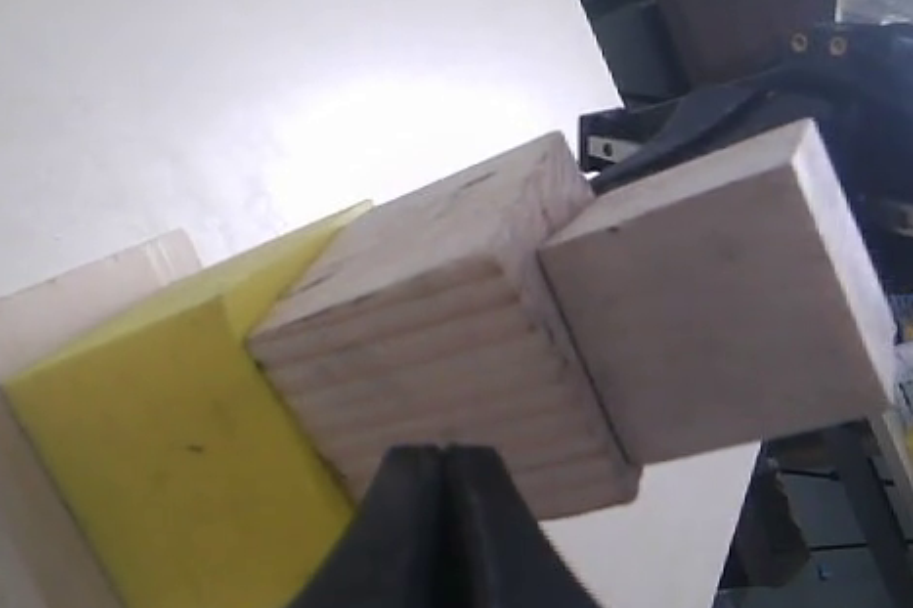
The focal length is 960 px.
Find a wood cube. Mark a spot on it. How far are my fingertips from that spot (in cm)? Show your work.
Where the fingertips would meet: pixel (454, 518), depth ≈ 12.0 cm
Wood cube: pixel (419, 333), depth ≈ 15.3 cm
Ahead = object depth - fingertip depth = 15.3 - 12.0 = 3.3 cm
Right of the fingertips ≈ -0.5 cm
Down from the fingertips ≈ -2.0 cm
Straight-line distance = √(ahead² + right² + down²) = √(3.3² + (-0.5)² + (-2.0)²) = 3.9 cm
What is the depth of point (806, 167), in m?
0.14
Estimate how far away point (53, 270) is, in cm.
30.9
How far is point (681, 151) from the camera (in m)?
0.23
